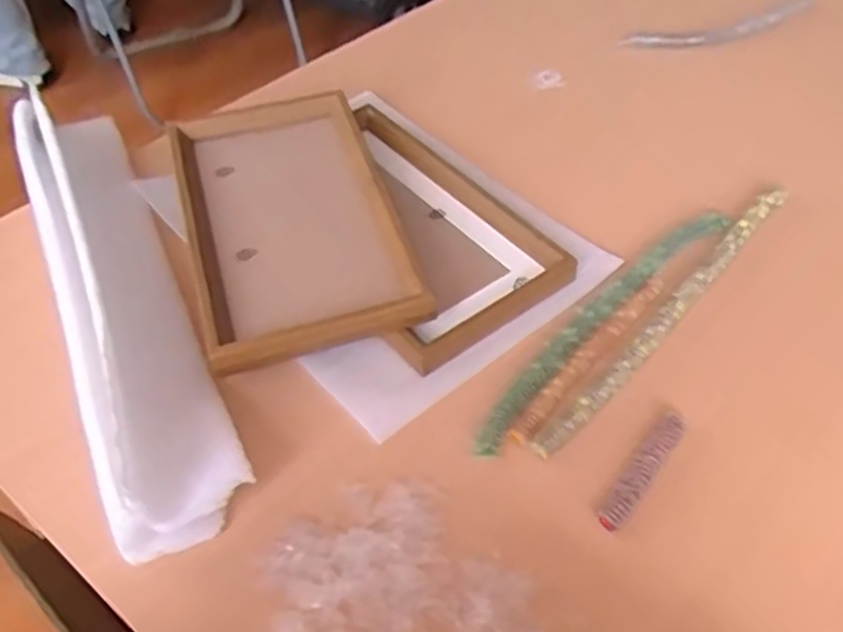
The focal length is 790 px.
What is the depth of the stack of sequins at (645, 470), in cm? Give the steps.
Edge pixels: (678, 413), (603, 527)
Physical span: about 8.5 cm
Span in the image = sqrt((678 - 603)^2 + (527 - 413)^2) = 136 px
Depth = focal length * physical span / span in the image = 790 * 8.5 / 136 = 49.4 cm
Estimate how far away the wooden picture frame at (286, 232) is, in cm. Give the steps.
Edge pixels: (269, 103), (326, 348)
Physical span: about 19.1 cm
Span in the image = sqrt((326 - 269)^2 + (348 - 103)^2) = 252 px
Depth = focal length * physical span / span in the image = 790 * 19.1 / 252 = 59.9 cm
